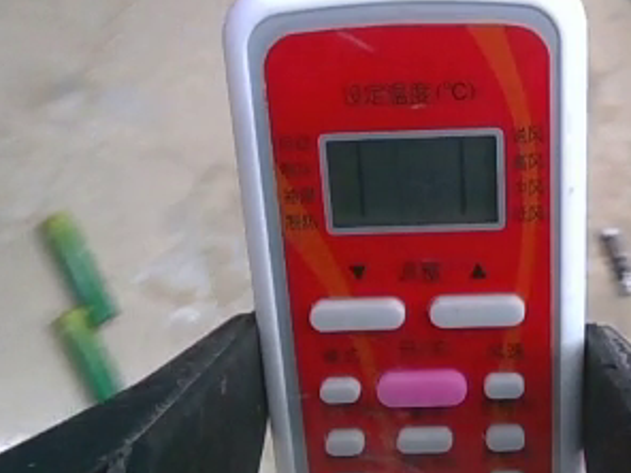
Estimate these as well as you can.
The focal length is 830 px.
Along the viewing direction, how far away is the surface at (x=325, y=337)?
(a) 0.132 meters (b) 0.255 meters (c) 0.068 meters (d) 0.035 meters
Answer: a
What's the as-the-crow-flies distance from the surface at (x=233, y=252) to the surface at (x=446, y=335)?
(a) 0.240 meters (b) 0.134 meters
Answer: a
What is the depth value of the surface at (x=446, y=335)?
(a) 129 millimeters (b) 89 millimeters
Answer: a
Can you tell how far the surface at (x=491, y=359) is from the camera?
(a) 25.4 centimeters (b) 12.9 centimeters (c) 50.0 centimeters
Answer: b
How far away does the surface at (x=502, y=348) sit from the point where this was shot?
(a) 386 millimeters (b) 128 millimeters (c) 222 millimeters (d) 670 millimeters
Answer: b
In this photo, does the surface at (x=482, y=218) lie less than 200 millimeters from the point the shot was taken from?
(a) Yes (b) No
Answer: a
